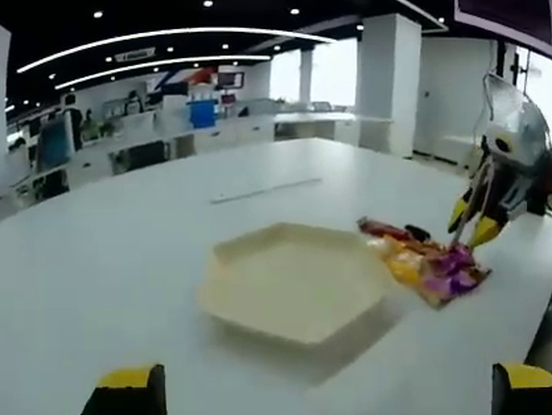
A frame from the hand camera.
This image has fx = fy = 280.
The surface at 491,214 closer than the surface at 314,231? -> yes
How much extra depth does the surface at 210,79 have over the surface at 163,206? -> approx. 6.130 metres
what is distance of the round white table @ 93,284 to the camera -> approx. 0.335 metres
